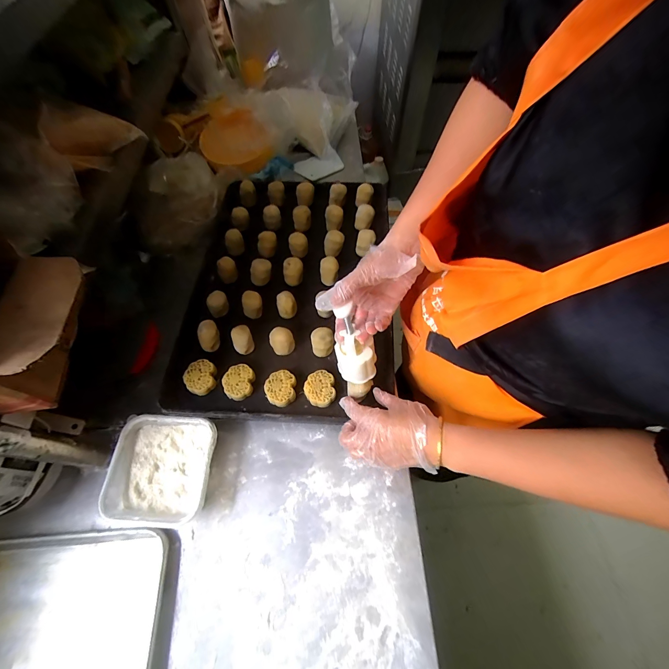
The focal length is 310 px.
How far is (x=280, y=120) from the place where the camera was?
854 millimetres

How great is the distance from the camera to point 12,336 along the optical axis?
316 millimetres

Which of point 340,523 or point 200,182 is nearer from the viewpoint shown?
point 340,523

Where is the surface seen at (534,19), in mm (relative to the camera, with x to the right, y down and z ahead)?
(125, -197, 196)

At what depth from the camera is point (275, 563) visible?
1.586 feet

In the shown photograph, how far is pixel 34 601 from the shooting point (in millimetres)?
466

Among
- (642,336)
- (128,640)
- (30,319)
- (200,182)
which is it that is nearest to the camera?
(642,336)

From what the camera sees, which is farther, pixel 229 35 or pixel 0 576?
pixel 229 35

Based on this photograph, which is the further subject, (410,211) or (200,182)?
(200,182)

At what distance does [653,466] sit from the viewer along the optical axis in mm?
273

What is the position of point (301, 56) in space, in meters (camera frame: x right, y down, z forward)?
(-0.108, -0.915, 1.032)

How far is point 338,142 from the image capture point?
0.970 m

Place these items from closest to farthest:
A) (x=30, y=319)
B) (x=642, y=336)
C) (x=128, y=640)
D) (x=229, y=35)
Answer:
(x=642, y=336) → (x=30, y=319) → (x=128, y=640) → (x=229, y=35)

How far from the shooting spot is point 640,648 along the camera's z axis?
3.342ft

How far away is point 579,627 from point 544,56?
1617 millimetres

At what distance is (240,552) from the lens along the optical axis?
49.2 centimetres

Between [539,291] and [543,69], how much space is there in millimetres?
141

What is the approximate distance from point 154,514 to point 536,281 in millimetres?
601

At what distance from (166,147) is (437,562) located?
168.7 cm

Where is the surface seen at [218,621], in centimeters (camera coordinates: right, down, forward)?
(-16.7, 41.2, 45.1)

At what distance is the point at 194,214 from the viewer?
75.0 cm

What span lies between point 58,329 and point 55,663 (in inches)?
19.34

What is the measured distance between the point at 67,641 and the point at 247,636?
26.1 cm
